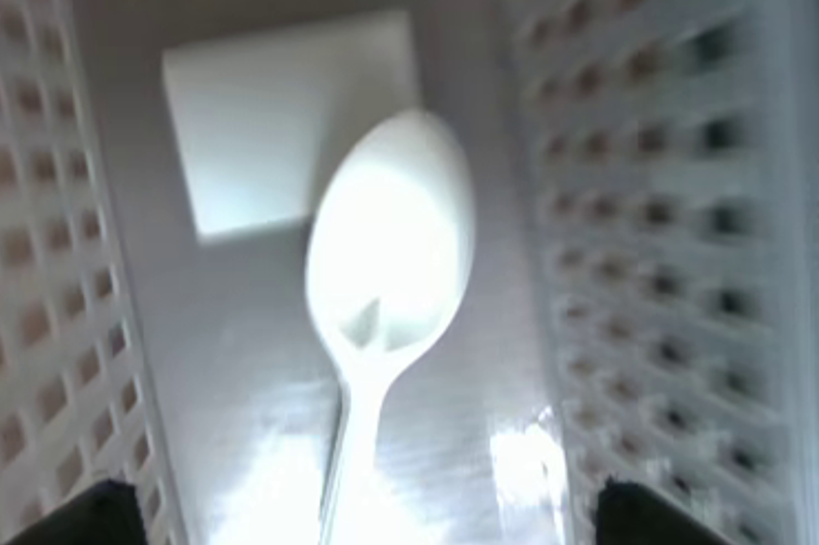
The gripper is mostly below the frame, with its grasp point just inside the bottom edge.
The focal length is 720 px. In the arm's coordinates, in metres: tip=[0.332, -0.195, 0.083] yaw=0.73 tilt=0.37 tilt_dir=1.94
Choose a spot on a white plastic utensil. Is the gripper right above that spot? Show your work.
White plastic utensil: pixel (391, 232)
Spot straight below the gripper: (306, 358)
Offset right in the picture: about 0.020 m
Offset up in the picture: about 0.033 m
Picture right, in the arm's axes = (cos(yaw), sin(yaw)) = (cos(0.73), sin(0.73)) = (0.745, 0.667)
Picture up, in the arm's axes = (-sin(yaw), cos(yaw)) = (-0.667, 0.745)
Move = offset right * picture right + offset up * picture up = 0.020 * (0.745, 0.667) + 0.033 * (-0.667, 0.745) = (-0.007, 0.038) m
New position = tip + move = (0.332, -0.195) + (-0.007, 0.038) = (0.325, -0.157) m
Length of the move = sqrt((-0.007)^2 + 0.038^2) = 0.039 m
Lined up (within 0.02 m)? 0.039 >= 0.02, so no
